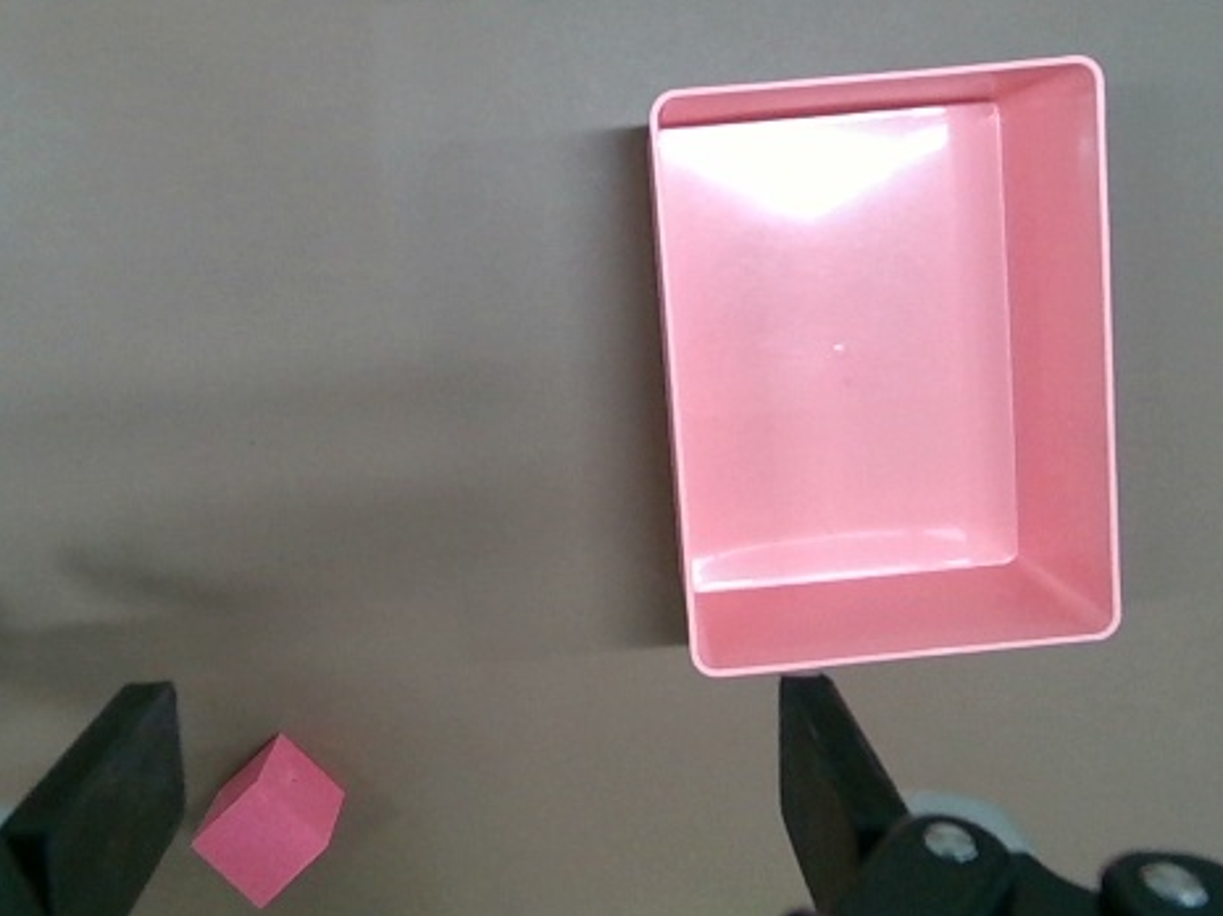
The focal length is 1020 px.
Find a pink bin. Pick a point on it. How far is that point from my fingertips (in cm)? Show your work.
Where the fingertips would meet: pixel (480, 693), depth ~ 16.4 cm
Pink bin: pixel (885, 246), depth ~ 63.8 cm
Ahead = object depth - fingertip depth = 63.8 - 16.4 = 47.4 cm
Right of the fingertips ~ 22.2 cm
Down from the fingertips ~ -10.8 cm
Straight-line distance = sqrt(ahead**2 + right**2 + down**2) = sqrt(47.4**2 + 22.2**2 + (-10.8)**2) = 53.4 cm
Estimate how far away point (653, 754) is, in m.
0.673
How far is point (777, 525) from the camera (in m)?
0.658
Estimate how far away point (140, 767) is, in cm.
13.5
